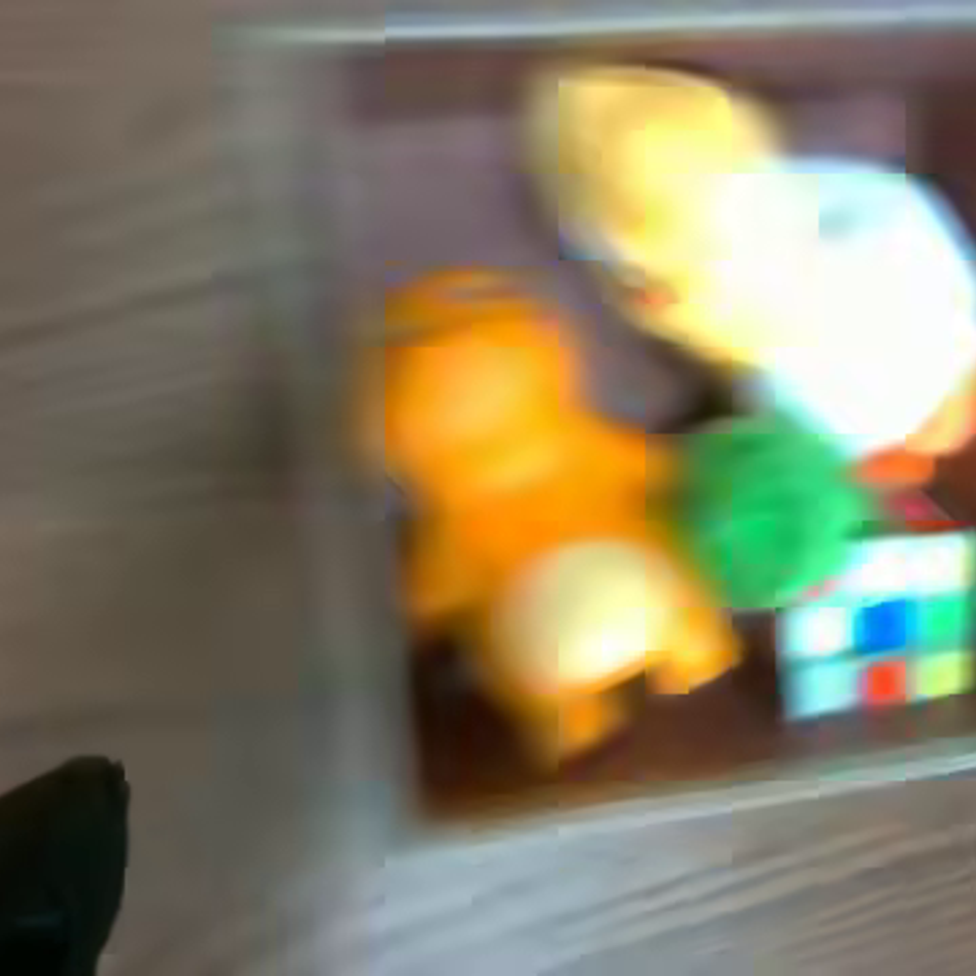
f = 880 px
the container at (958, 90) offset from fingertips - Right 11.6cm, up 6.5cm, forward 21.1cm.
the orange toy at (549, 573) lateral position vs fingertips - Left 0.3cm.
